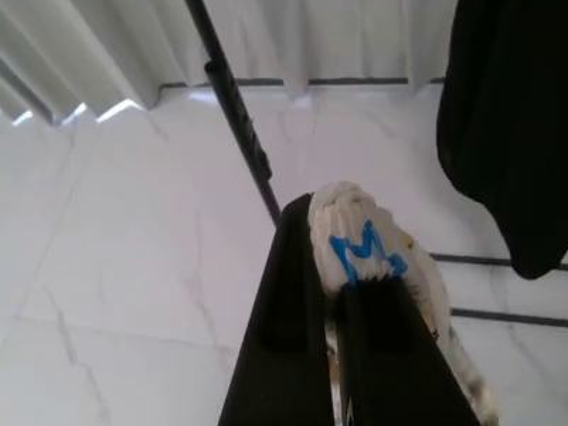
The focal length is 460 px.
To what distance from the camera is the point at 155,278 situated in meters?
1.329

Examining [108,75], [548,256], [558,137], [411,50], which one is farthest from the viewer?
[108,75]

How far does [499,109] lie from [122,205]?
117.5 cm

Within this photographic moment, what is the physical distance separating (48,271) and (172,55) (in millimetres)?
816

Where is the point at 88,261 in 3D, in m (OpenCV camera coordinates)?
(-0.598, 0.149, 1.401)

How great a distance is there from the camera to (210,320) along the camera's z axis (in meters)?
1.235

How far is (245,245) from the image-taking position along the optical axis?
1325 millimetres

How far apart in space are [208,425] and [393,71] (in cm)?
117.2

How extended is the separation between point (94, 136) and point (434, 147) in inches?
45.86

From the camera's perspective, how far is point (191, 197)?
1445mm

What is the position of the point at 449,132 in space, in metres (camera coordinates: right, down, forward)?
(0.284, -0.138, 0.790)

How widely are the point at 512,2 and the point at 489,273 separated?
78.9 centimetres

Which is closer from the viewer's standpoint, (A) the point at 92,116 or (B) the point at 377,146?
(B) the point at 377,146

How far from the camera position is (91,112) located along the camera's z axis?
171.7cm

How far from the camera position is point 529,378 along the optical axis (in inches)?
40.46

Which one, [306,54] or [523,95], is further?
[306,54]

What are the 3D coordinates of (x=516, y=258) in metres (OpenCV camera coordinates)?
(0.405, 0.079, 0.799)

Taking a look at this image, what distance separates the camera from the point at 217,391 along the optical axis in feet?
3.724

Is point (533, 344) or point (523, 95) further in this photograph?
point (533, 344)

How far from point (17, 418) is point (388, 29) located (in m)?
1.495

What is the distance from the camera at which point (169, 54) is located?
1.582 m

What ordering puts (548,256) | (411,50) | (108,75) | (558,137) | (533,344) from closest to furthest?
(558,137), (548,256), (533,344), (411,50), (108,75)

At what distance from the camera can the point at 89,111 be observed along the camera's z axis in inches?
67.80
